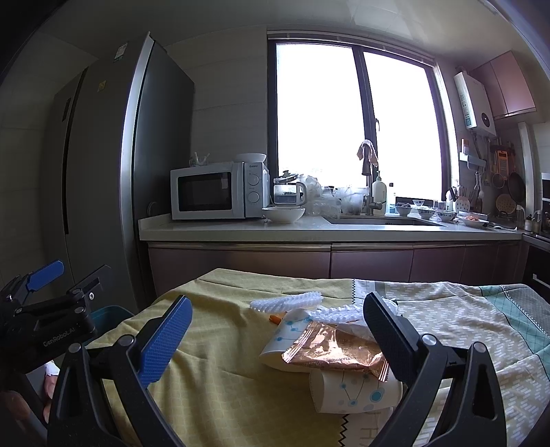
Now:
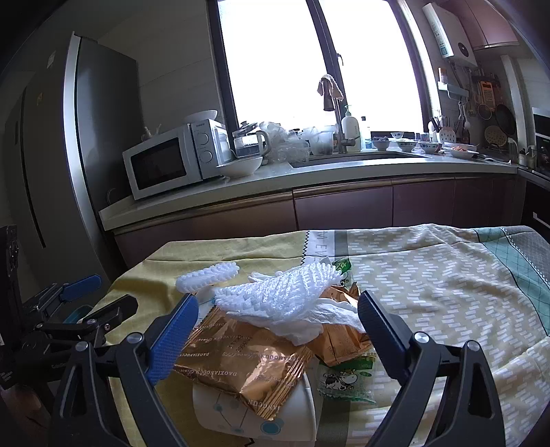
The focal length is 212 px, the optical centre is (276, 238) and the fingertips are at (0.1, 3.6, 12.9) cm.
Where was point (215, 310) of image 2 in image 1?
[314, 324]
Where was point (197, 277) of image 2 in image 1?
[281, 302]
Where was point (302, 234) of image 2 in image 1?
[349, 281]
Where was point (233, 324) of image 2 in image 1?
[334, 332]
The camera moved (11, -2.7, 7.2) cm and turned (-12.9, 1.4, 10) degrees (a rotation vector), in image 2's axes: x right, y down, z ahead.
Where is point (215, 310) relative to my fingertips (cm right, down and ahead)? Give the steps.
Match in image 1: (314, 324)
Lens distortion: too large to triangulate
Depth ≈ 18.4 cm
Right of the camera ≈ -5.7 cm
Down from the camera ≈ 6.7 cm
From the fingertips = (right, down, depth) − fingertips = (-5.7, 6.7, 18.4) − (0.1, 3.6, 12.9) = (-5.8, 3.1, 5.5) cm
Between the fingers? no
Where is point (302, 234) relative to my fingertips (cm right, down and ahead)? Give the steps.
Match in image 1: (349, 281)
Lens distortion: too large to triangulate
Depth ≈ 38.9 cm
Right of the camera = (x − centre x) × depth ÷ focal length = (302 − 276) × 38.9 ÷ 212 = 4.8 cm
Down from the camera = (y − centre y) × depth ÷ focal length = (234 − 238) × 38.9 ÷ 212 = -0.7 cm
From the fingertips = (right, down, depth) − fingertips = (4.8, -0.7, 38.9) − (0.1, 3.6, 12.9) = (4.7, -4.3, 26.0) cm
Between the fingers? no
